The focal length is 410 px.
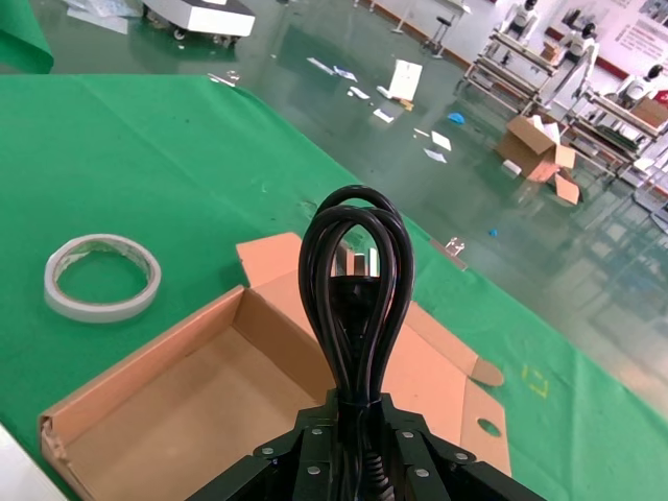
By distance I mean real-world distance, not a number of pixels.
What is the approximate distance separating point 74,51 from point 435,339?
232.2cm

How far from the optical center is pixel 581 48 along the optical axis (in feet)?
18.536

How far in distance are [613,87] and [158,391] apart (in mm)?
7558

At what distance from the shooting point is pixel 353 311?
14.5cm

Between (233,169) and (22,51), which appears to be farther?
(22,51)

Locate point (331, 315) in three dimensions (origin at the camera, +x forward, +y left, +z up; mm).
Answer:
(138, 2, -21)

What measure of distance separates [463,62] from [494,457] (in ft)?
23.983

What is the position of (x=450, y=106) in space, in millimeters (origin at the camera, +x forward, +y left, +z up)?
(4749, -1329, 1704)

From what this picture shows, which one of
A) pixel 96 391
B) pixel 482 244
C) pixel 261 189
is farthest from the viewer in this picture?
pixel 482 244

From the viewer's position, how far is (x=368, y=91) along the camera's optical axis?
3.859 meters

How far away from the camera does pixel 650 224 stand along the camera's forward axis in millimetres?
5125

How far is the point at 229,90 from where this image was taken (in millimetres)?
760

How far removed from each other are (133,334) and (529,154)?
13.200 feet

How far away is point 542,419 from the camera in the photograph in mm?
492

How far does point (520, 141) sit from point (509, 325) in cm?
369.9

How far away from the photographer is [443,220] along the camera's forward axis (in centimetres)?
266.4

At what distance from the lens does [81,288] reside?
0.351 m

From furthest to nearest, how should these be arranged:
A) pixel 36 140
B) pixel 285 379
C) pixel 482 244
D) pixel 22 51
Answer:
pixel 482 244 > pixel 22 51 > pixel 36 140 > pixel 285 379

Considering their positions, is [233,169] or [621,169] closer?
[233,169]

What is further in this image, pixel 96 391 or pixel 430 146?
pixel 430 146

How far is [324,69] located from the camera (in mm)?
3766

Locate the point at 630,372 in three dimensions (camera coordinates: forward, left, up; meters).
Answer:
(2.452, -1.787, -0.722)

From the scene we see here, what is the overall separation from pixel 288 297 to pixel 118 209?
0.697 feet
